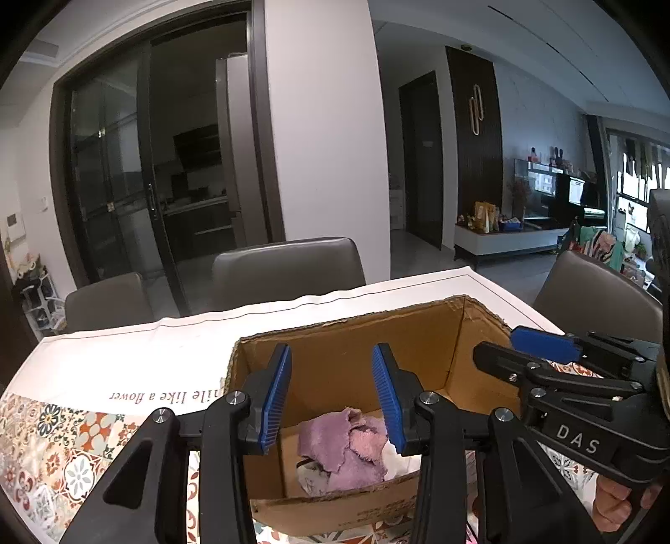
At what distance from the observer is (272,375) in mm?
97

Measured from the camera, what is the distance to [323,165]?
3.956 feet

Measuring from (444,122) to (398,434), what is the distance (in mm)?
2831

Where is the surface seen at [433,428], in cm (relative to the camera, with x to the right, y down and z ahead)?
(3.1, 4.4, 6.6)

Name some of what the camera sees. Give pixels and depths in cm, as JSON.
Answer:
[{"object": "purple cloth", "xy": [344, 443], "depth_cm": 21.0}, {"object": "cardboard box", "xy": [347, 368], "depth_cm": 24.4}]

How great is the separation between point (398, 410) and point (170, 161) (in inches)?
147.97

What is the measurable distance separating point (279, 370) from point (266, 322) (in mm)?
415

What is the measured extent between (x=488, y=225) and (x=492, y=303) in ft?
6.44

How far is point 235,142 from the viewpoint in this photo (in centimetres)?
121.7

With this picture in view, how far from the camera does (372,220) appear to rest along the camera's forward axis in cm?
138.7

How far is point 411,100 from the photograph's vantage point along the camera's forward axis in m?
2.49

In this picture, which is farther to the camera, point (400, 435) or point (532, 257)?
point (532, 257)

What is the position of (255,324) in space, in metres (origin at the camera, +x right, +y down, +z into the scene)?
(-0.152, 0.080, 0.495)

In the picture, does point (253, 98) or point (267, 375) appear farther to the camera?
point (253, 98)

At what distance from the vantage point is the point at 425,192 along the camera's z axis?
9.350ft

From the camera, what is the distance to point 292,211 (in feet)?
4.20

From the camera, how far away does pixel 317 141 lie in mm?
1146

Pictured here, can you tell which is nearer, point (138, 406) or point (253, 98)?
point (138, 406)
